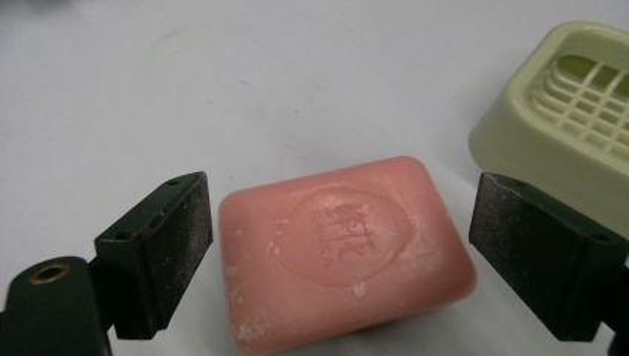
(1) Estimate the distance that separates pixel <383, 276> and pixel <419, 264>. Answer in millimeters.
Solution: 12 mm
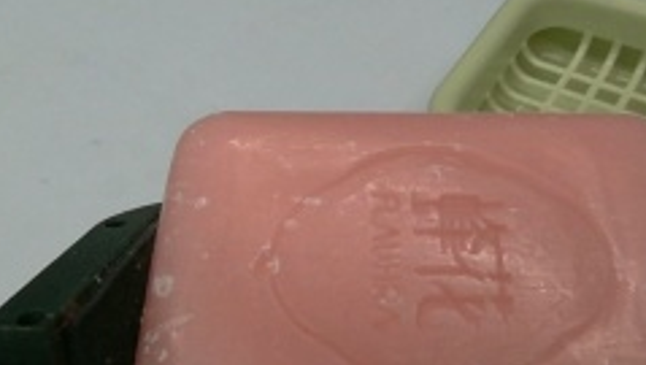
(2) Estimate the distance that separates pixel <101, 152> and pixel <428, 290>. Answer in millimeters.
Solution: 178 mm
